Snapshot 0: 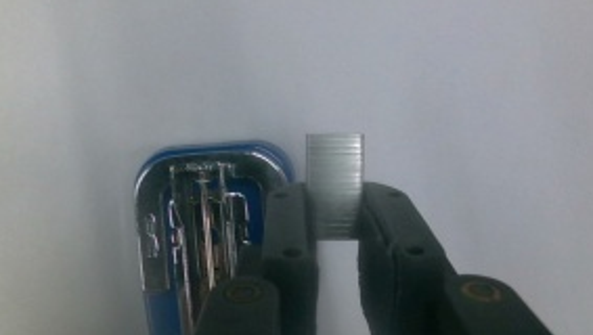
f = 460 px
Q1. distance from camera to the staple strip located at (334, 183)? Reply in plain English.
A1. Close to 11 centimeters.

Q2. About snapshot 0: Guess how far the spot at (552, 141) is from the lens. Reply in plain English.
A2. 18 centimeters or so.

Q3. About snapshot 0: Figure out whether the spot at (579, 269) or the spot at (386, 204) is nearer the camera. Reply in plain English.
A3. Closer: the spot at (386, 204)

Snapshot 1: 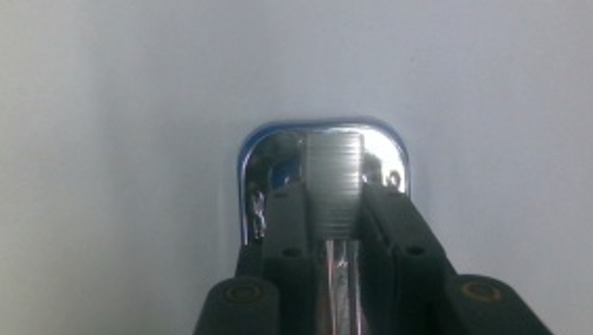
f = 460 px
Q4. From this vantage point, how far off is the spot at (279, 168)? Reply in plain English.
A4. That's 15 centimeters.

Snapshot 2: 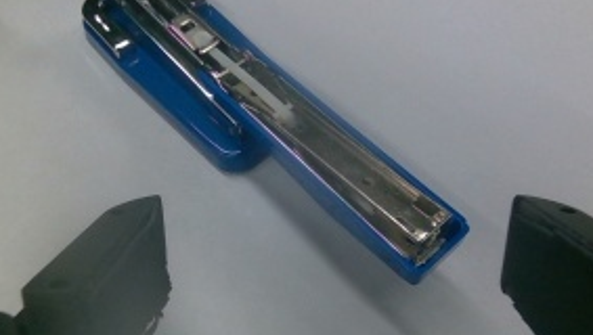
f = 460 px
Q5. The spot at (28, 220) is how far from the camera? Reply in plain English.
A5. Depth: 18 centimeters.

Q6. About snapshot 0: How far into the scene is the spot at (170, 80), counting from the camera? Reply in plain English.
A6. 17 centimeters from the camera.

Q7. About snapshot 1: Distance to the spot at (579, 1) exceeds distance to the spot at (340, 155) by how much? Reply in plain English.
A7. The gap is 5 centimeters.

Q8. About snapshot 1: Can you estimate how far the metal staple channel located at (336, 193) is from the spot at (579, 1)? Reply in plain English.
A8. About 12 centimeters apart.

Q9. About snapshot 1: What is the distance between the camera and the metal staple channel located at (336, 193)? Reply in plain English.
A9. About 11 centimeters.

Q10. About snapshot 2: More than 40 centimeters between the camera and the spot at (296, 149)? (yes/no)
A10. no

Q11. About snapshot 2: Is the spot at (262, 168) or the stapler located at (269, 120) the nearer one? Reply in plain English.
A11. The stapler located at (269, 120), I think.

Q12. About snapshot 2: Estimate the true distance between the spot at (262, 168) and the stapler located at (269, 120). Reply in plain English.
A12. approx 3 centimeters

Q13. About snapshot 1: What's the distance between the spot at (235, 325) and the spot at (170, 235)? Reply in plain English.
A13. About 11 centimeters.

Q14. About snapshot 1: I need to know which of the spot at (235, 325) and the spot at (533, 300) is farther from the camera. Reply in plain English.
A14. the spot at (533, 300)

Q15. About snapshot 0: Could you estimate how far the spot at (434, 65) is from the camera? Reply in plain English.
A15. I'd estimate 18 centimeters.

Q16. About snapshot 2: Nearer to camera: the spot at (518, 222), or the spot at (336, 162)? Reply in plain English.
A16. The spot at (518, 222) is closer to the camera.

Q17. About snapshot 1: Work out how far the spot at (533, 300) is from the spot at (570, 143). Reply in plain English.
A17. About 6 centimeters, straight-line.

